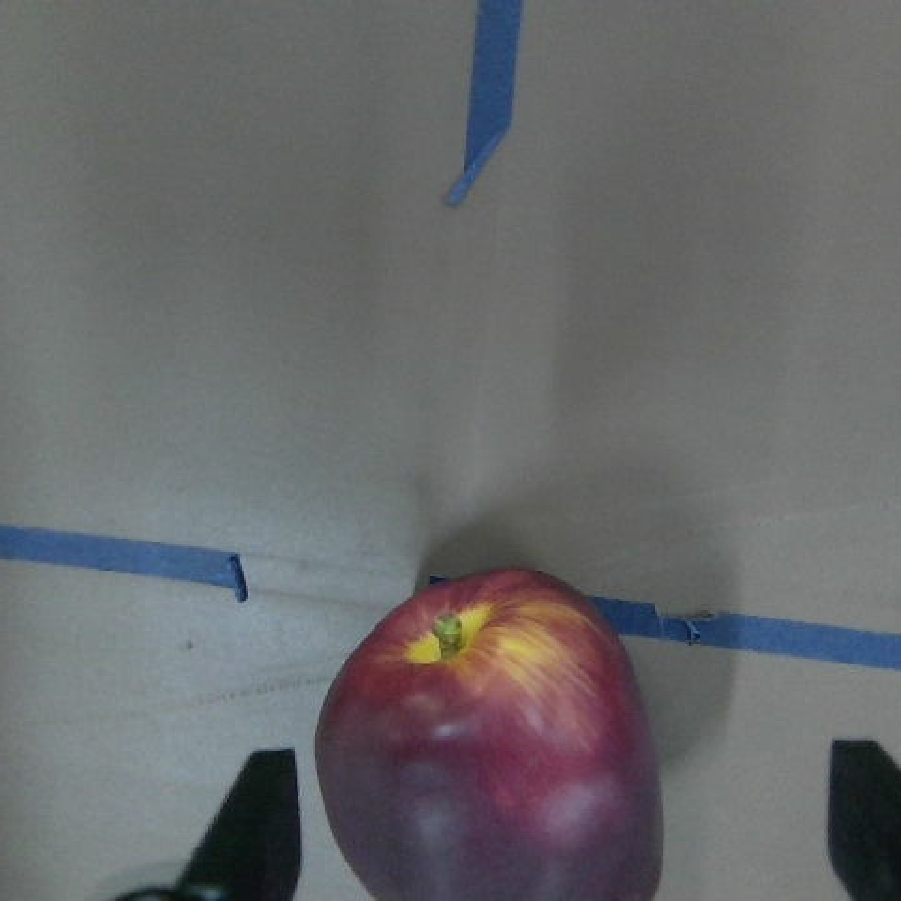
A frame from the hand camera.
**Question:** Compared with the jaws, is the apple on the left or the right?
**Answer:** Left.

